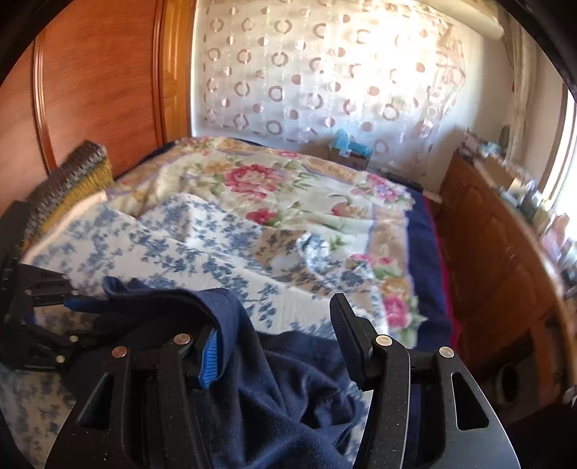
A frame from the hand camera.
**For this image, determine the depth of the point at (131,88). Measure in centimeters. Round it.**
approx. 72 centimeters

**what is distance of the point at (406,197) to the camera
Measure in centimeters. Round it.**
approx. 102 centimeters

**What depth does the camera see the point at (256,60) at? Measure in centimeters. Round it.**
approx. 141 centimeters

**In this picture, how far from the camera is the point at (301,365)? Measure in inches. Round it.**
approx. 6 inches

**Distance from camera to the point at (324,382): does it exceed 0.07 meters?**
yes

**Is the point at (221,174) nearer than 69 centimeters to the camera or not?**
no

